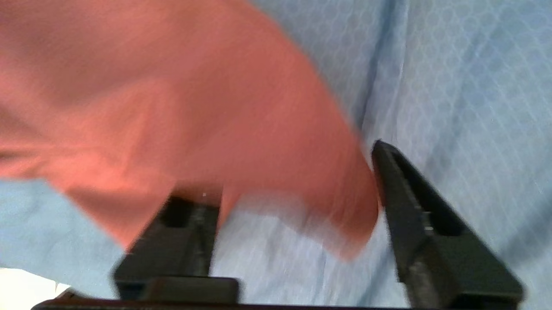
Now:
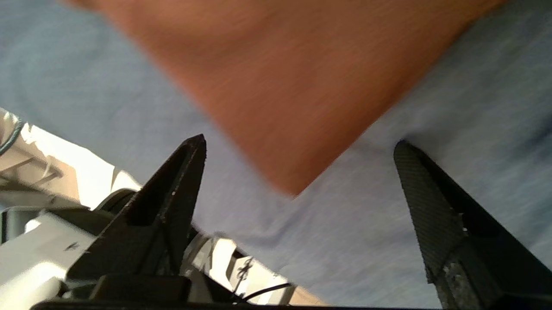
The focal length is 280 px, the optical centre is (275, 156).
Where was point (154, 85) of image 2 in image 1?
[80, 226]
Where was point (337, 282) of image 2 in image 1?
out of view
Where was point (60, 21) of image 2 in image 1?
[1, 194]
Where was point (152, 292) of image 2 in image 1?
on the gripper
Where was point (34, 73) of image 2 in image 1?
out of view
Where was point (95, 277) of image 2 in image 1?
on the gripper
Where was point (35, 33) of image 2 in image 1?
out of view
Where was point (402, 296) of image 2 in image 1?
out of view
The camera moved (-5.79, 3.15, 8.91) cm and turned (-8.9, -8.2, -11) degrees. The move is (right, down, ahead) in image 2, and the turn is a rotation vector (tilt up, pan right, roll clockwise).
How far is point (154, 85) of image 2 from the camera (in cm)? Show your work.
Match in image 1: (80, 226)
Lens distortion: small
Without the rotation = (80, 226) rotated by (8.9, 8.2, 11) degrees = (132, 147)
Shift in y = 147 − 85 = 62 px
Pixels from centre = 147 − 156 = -9 px
Depth = (focal length × move down − pixels from centre × move ahead) ÷ shift = (280 × 3.15 − (-9) × 8.91) ÷ 62 = (882 − (-80.19)) ÷ 62 = 962.19 ÷ 62 = 15.5 cm
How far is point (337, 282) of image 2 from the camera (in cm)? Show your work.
Match in image 1: out of view, so can't triangulate
Depth ≈ 17.4 cm
